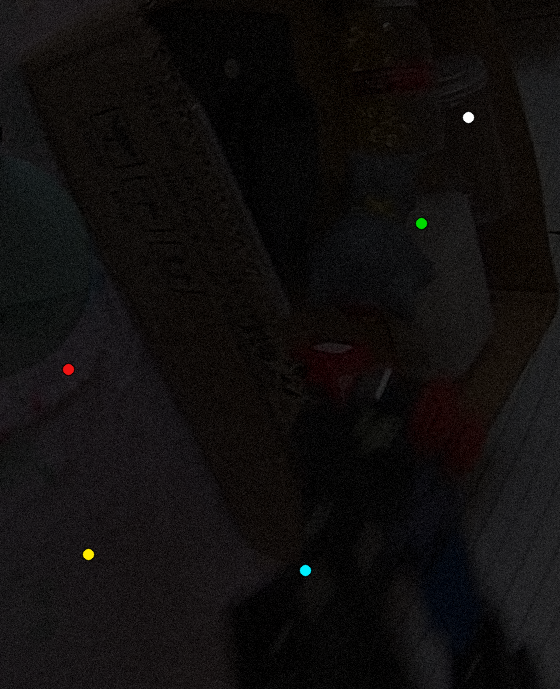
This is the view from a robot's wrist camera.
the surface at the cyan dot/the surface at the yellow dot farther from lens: the surface at the yellow dot
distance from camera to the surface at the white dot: 13.9 inches
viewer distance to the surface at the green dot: 13.6 inches
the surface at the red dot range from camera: 10.0 inches
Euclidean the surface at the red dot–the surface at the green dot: 7.5 inches
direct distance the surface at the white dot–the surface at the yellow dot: 11.2 inches
